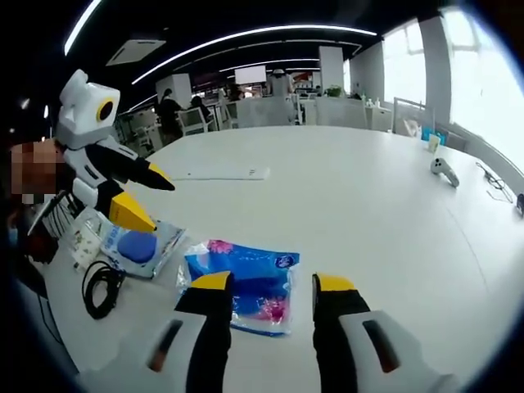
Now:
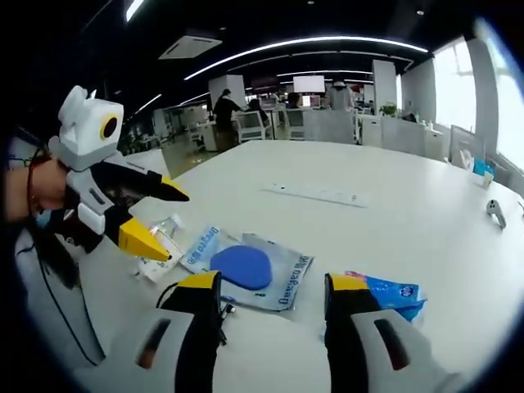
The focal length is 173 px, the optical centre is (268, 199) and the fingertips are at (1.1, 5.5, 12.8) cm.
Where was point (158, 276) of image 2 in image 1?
[85, 261]
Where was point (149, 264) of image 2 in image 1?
[77, 251]
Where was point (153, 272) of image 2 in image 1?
[81, 258]
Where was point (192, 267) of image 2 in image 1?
[107, 251]
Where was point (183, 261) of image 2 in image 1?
[102, 247]
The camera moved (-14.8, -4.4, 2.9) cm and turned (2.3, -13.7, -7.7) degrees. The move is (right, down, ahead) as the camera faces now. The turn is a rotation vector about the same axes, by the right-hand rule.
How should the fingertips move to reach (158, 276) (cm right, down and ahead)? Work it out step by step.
In image 1: (85, 261)
Lens distortion: significant, but it mostly cancels in the depth
Without the rotation = (85, 261) rotated by (-2.3, 13.7, 7.7) degrees = (149, 238)
Disparity in y = 238 − 276 = -38 px
Pixels from centre = 238 − 199 = 39 px
Depth = (focal length × move down − pixels from centre × move ahead) / disparity = (173 × (-4.4) − 39 × 2.9) / (-38) = (-761.2 − 113.1) / (-38) = -874.3 / (-38) = 23.0 cm
Right of the camera ≈ -18.9 cm
Down from the camera ≈ 13.2 cm
From the fingertips = (right, down, depth) − fingertips = (-18.9, 13.2, 23.0) − (1.1, 5.5, 12.8) = (-20.0, 7.7, 10.2) cm
Would the fingertips close on that exact spot? no
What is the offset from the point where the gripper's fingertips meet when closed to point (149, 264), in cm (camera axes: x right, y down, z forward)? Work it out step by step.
In image 1: (77, 251)
Lens distortion: too large to triangulate
Depth by eye ≈ 22.4 cm
Right of the camera ≈ -20.0 cm
Down from the camera ≈ 10.8 cm
From the fingertips = (right, down, depth) − fingertips = (-20.0, 10.8, 22.4) − (1.1, 5.5, 12.8) = (-21.1, 5.3, 9.6) cm
Would the fingertips close on that exact spot? no
